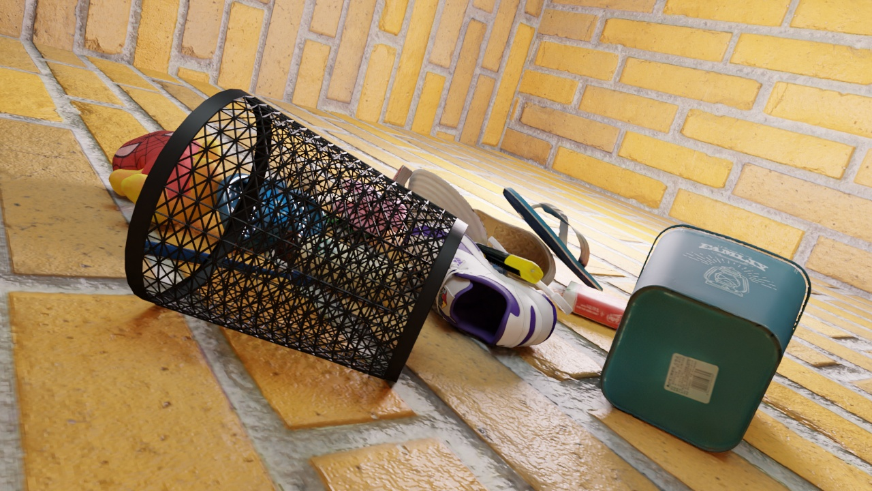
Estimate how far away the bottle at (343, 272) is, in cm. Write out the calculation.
Edge pixels: (283, 235), (408, 276)
Physical size across the line of sight ≈ 16.3 cm
Size in the image = √((408 - 283)² + (276 - 235)²) = 132 px
Focal length ≈ 630 px
Depth = focal length × physical size / size in the image = 630 × 16.3 / 132 = 77.8 cm
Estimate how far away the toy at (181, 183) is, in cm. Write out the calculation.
Edge pixels: (110, 174), (226, 174)
Physical size across the line of sight ≈ 16.0 cm
Size in the image = 226 - 110 = 116 px
Depth = focal length × physical size / size in the image = 630 × 16.0 / 116 = 86.9 cm
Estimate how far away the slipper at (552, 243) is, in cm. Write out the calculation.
Edge pixels: (511, 188), (602, 290)
Physical size across the line of sight ≈ 23.0 cm
Size in the image = √((602 - 511)² + (290 - 188)²) = 137 px
Depth = focal length × physical size / size in the image = 630 × 23.0 / 137 = 105.8 cm
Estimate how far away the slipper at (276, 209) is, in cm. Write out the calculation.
Edge pixels: (217, 202), (324, 221)
Physical size across the line of sight ≈ 15.0 cm
Size in the image = √((324 - 217)² + (221 - 202)²) = 109 px
Depth = focal length × physical size / size in the image = 630 × 15.0 / 109 = 86.7 cm
